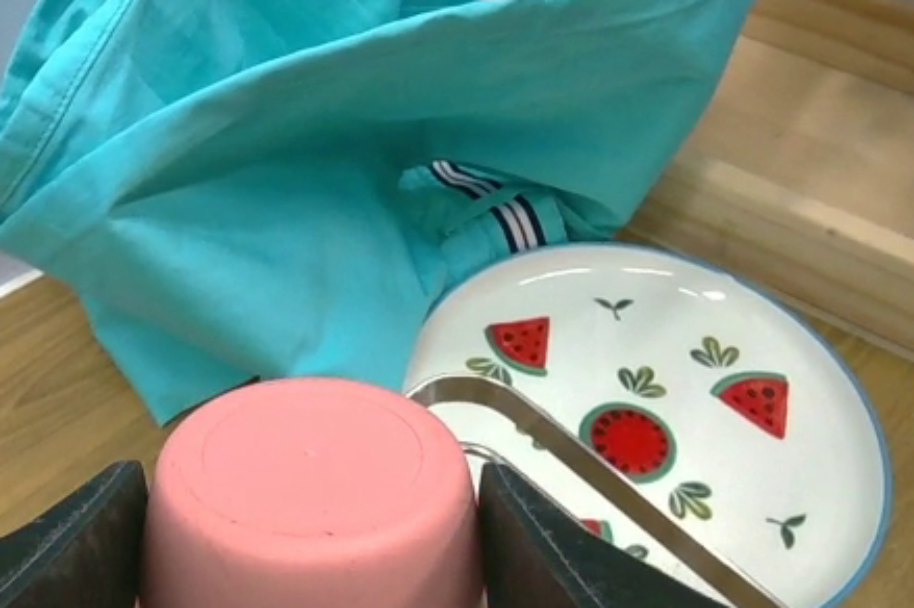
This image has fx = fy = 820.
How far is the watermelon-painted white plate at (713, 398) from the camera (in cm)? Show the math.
Actual size ≈ 19.8 cm
Edges: (477, 276), (887, 515)
Apparent size = √((887 − 477)² + (515 − 276)²) = 475 px
Depth = focal length × actual size / apparent size = 820 × 19.8 / 475 = 34.2 cm
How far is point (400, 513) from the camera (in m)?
0.121
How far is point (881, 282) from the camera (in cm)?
37.5
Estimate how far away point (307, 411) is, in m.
0.144
